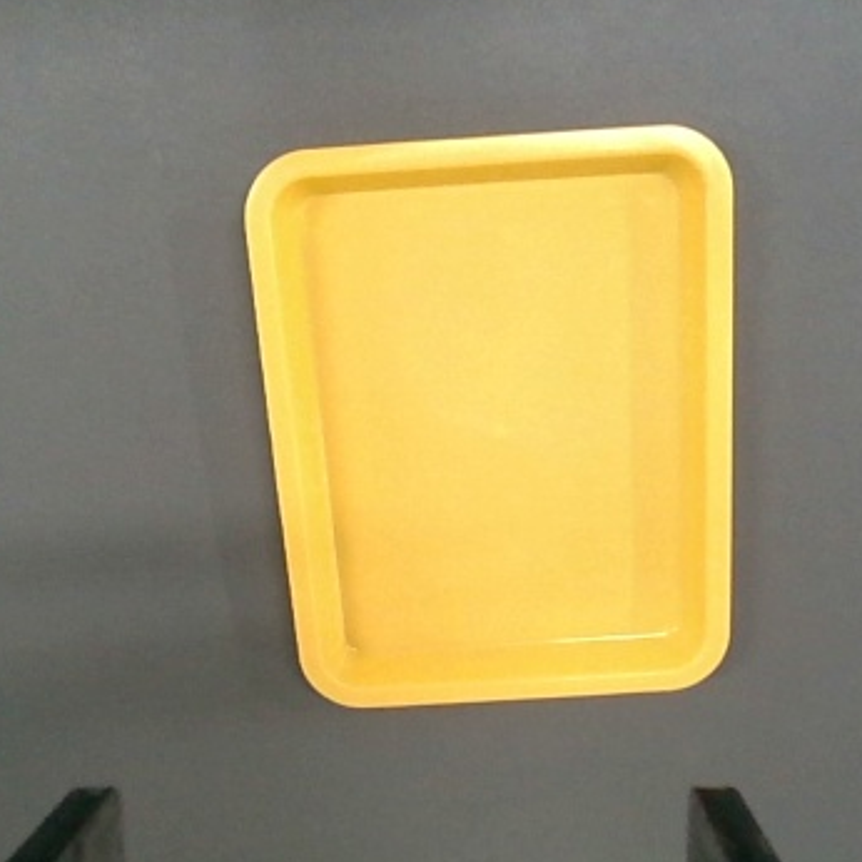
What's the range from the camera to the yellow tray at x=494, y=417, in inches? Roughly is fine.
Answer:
23 in
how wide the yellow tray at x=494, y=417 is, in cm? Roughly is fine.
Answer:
26 cm
